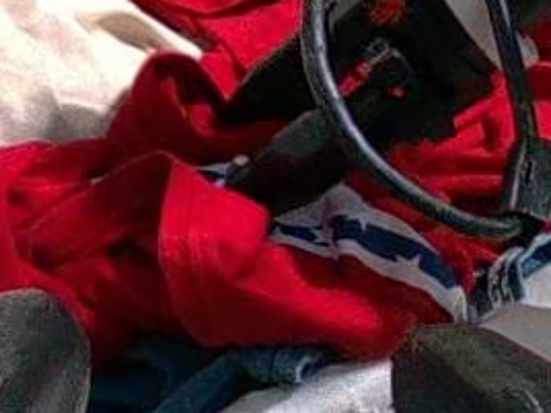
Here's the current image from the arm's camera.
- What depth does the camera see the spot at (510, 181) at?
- Approximately 26.5 cm
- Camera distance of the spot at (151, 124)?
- Approximately 33.9 cm
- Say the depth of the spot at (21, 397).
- Approximately 7.2 cm
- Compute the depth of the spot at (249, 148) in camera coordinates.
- Approximately 33.7 cm
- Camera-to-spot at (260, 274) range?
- Approximately 26.4 cm
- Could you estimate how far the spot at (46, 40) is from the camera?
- Approximately 38.4 cm
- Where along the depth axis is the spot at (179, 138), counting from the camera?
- Approximately 33.6 cm
